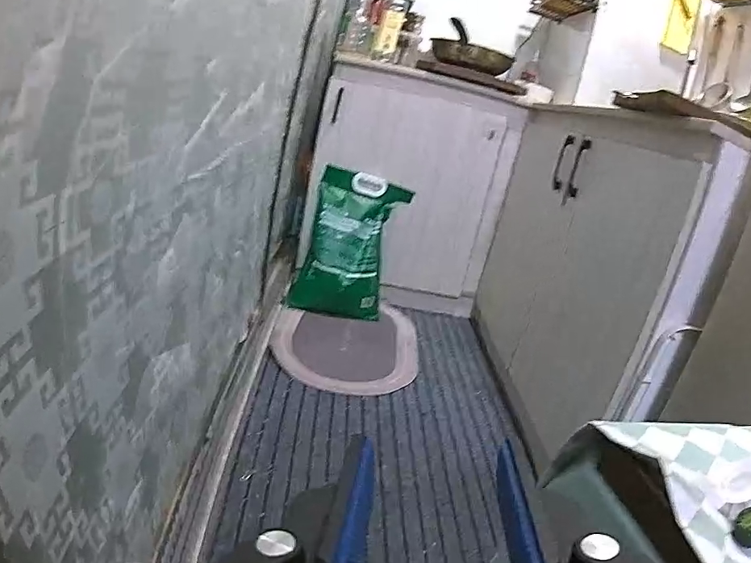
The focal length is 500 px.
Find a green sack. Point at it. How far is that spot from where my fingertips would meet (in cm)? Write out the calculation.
Where the fingertips would meet: pixel (433, 454), depth ≈ 13.1 cm
Green sack: pixel (338, 281), depth ≈ 137.8 cm
Ahead = object depth - fingertip depth = 137.8 - 13.1 = 124.7 cm
Right of the fingertips ≈ -27.1 cm
Down from the fingertips ≈ -15.9 cm
Distance = sqrt(ahead^2 + right^2 + down^2) = sqrt(124.7^2 + (-27.1)^2 + (-15.9)^2) = 128.6 cm
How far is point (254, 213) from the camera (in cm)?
78.7
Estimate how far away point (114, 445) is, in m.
0.329
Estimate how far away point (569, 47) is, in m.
1.445
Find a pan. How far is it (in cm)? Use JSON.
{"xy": [459, 51], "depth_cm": 148.0}
